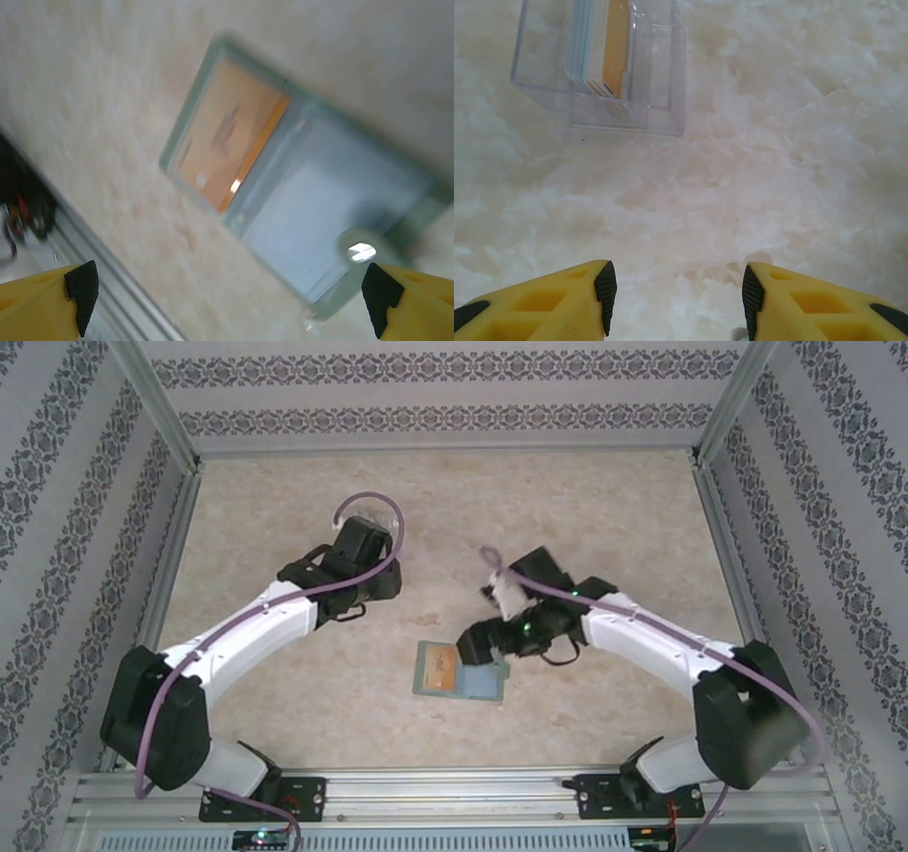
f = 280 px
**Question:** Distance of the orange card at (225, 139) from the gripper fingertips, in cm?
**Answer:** 11.4cm

